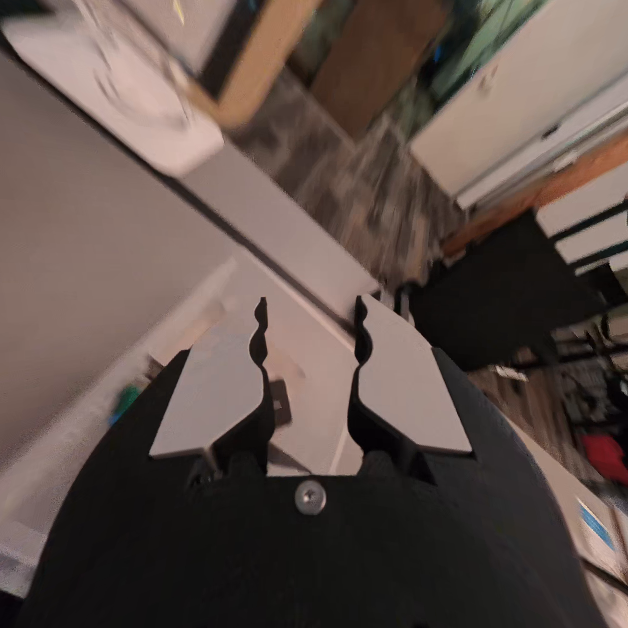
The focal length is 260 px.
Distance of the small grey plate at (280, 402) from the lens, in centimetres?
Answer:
34.4 centimetres
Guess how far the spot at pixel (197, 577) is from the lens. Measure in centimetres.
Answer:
4.1 centimetres
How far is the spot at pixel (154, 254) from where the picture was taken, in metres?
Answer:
0.338 metres
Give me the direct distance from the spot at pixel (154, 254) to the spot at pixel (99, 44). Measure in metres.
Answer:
0.343 metres
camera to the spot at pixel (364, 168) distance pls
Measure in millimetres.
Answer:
2440 millimetres
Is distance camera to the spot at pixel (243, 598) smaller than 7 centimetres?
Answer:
Yes
